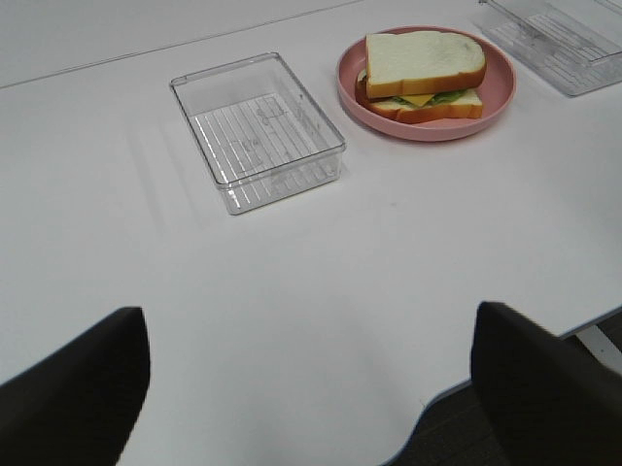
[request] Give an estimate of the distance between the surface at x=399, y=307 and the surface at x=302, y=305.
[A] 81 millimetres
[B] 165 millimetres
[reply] [A]
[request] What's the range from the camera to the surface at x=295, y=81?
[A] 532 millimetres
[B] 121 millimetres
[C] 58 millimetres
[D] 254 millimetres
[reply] [A]
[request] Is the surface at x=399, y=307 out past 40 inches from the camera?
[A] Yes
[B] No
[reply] [B]
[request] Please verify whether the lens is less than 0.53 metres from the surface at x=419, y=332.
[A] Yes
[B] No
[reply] [A]
